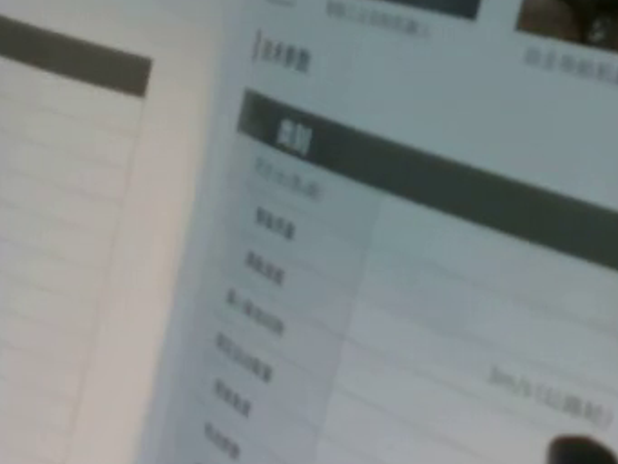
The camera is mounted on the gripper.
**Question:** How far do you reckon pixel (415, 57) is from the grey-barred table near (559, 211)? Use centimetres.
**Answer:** around 3.7 centimetres

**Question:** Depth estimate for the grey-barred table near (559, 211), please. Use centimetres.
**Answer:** around 16.9 centimetres

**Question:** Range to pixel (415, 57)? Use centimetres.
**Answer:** around 18.4 centimetres

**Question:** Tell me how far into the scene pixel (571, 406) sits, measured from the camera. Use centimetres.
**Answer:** around 16.6 centimetres

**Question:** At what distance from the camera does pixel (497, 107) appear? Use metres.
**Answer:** around 0.174 metres

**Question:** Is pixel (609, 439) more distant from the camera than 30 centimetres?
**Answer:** no

